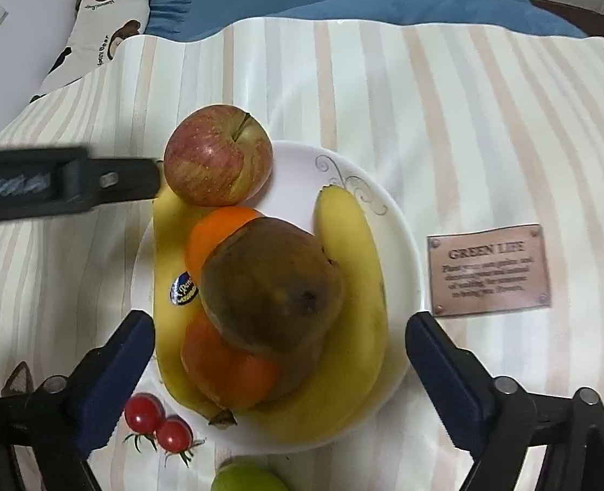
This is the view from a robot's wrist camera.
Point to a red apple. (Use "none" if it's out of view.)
x=219, y=162
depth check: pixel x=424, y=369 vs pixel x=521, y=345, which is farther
pixel x=521, y=345
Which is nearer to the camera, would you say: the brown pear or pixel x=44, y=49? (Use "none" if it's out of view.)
the brown pear
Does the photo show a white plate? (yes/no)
yes
